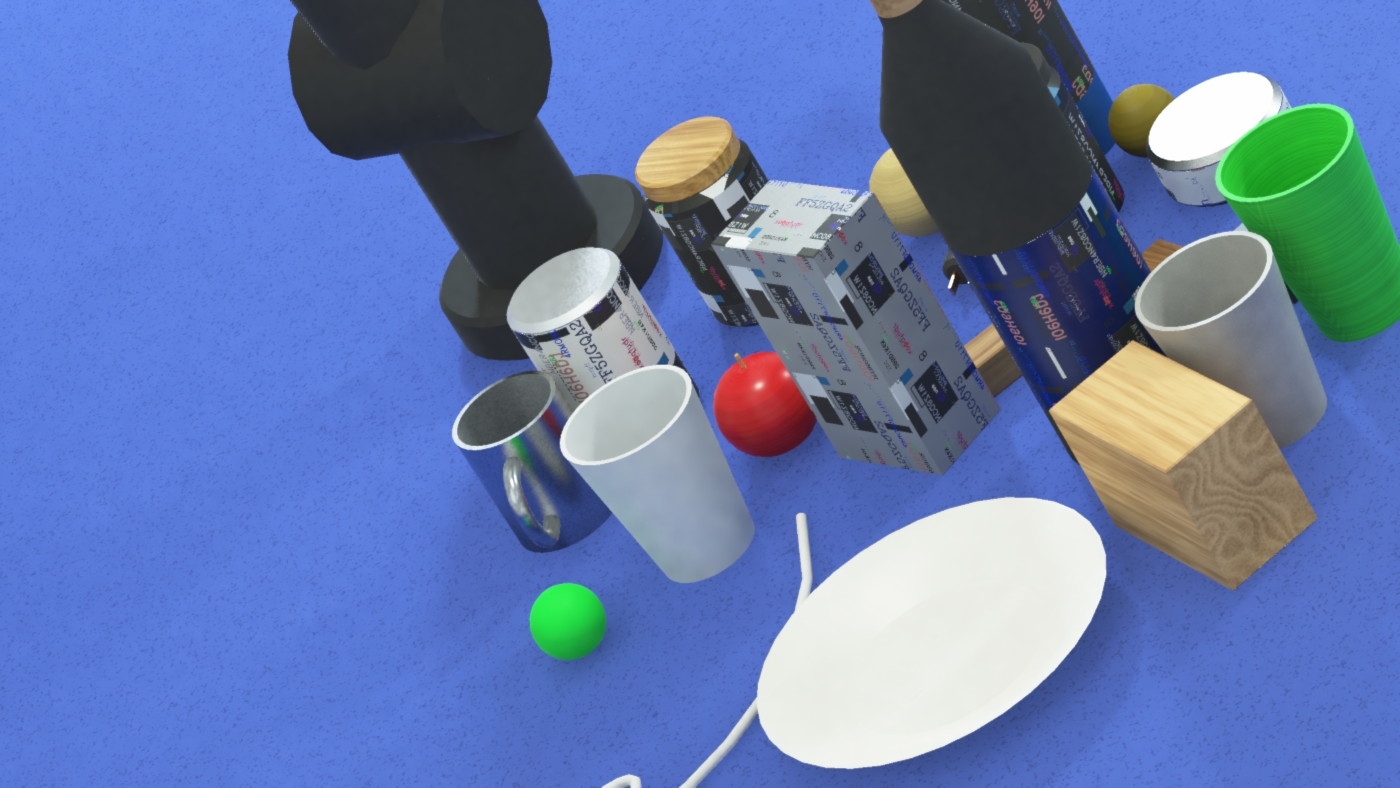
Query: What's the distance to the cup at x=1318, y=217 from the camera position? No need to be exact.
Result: roughly 3.1 metres
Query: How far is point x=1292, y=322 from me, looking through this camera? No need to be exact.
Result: roughly 3.1 metres
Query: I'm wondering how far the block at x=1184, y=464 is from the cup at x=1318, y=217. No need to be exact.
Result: roughly 0.2 metres
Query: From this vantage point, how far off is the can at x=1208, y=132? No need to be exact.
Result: roughly 3.3 metres
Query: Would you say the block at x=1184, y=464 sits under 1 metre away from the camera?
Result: no
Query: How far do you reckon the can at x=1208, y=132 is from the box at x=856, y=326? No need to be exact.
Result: roughly 0.3 metres
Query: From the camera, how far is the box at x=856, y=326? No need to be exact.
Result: roughly 3.2 metres
